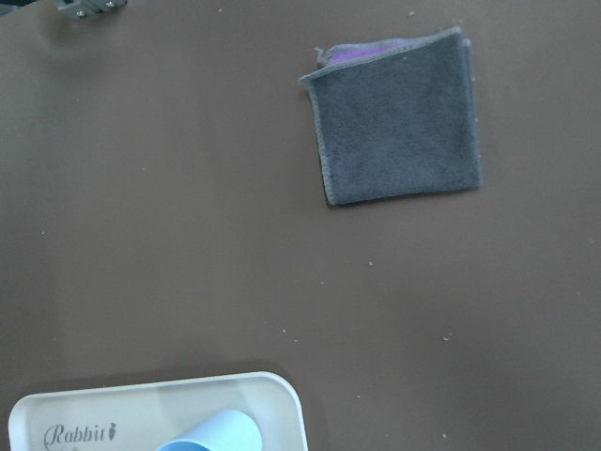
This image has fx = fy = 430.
How far back from the lens is point column 432, row 337? A rough figure will do. Don't use digits. Three hundred fifty-one millimetres
Could you tell me how far apart point column 7, row 61 and point column 409, row 254 really are? A rough figure will do. Don't use digits. Four hundred fifty-eight millimetres
Looking at this photo, what's the depth of point column 409, row 254? A rough figure will do. Don't use digits. Three hundred fifty-six millimetres
distance from camera to point column 294, row 176? A rough figure will do. Don't use digits. Three hundred eighty millimetres
Is point column 263, row 384 less than 200 millimetres away from where the picture was taken? (Y/N) N
Report the depth value at point column 7, row 61. A rough figure will do. Don't use digits. Four hundred fifty-eight millimetres
I want to know how far point column 476, row 336 is from point column 294, row 176. A rough figure will do. Don't use digits. One hundred ninety-nine millimetres
Depth check: is point column 476, row 336 in front of point column 122, row 23 from the camera's point of view? (Y/N) Y
